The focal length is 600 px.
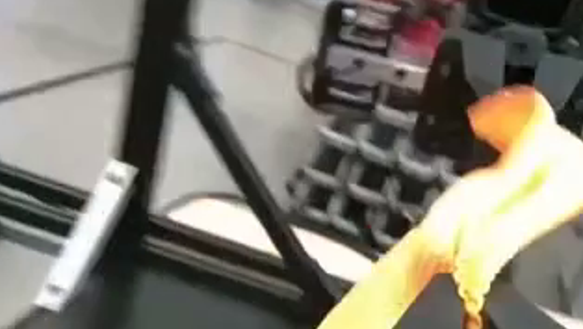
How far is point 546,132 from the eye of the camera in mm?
171

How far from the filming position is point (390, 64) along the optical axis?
0.945 ft

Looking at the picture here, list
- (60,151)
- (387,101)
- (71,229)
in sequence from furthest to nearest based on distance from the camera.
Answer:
1. (60,151)
2. (71,229)
3. (387,101)

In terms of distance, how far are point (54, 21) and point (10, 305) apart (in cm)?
275.0

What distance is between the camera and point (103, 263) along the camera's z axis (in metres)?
0.648

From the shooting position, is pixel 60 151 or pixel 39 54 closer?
pixel 60 151

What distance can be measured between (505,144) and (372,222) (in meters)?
1.974

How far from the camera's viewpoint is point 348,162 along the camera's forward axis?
2.131m

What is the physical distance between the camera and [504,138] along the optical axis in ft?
0.656

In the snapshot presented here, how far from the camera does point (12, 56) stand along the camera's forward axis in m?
3.427

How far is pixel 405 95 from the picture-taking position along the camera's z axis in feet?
0.951

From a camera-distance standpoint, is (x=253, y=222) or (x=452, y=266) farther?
(x=253, y=222)

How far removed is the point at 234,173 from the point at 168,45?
13.2 cm

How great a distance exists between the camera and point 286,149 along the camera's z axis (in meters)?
3.285

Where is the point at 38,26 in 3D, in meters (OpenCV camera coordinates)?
(-1.485, -0.817, 3.979)

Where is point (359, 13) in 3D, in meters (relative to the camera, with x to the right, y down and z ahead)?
(0.033, -0.072, 0.291)

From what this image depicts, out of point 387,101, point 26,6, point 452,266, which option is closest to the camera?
point 452,266

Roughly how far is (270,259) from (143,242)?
0.134m

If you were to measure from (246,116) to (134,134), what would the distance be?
2959 mm

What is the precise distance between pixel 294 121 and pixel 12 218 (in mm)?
3039

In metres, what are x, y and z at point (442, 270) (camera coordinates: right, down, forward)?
(0.028, 0.020, 0.109)

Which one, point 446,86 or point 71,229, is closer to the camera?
point 446,86

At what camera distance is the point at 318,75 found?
29.9 centimetres
